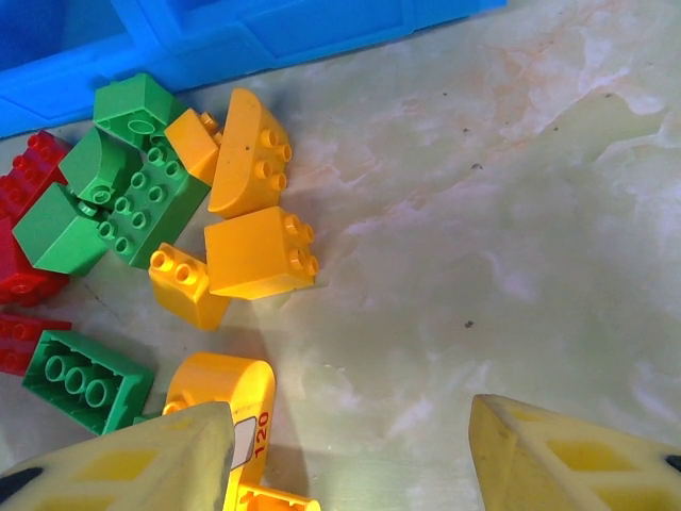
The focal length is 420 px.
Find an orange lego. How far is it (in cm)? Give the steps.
Position in the image: (178, 276)
Edge pixels: (150, 265), (225, 309)
Size in pixels = √((225 − 150)² + (309 − 265)²) = 87 px
Actual size ≈ 4.1 cm
Distance = focal length × actual size ÷ size in pixels = 420 × 4.1 ÷ 87 = 19.8 cm
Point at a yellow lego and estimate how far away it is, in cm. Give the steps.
Position in the image: (249, 183)
Edge pixels: (219, 150), (284, 163)
Size in pixels = √((284 − 219)² + (163 − 150)²) = 66 px
Actual size ≈ 3.3 cm
Distance = focal length × actual size ÷ size in pixels = 420 × 3.3 ÷ 66 = 21.0 cm
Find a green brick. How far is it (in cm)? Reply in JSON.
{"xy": [88, 380], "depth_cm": 20.8}
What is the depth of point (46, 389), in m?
0.215
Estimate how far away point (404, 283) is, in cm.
19.0
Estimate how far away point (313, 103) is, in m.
0.225
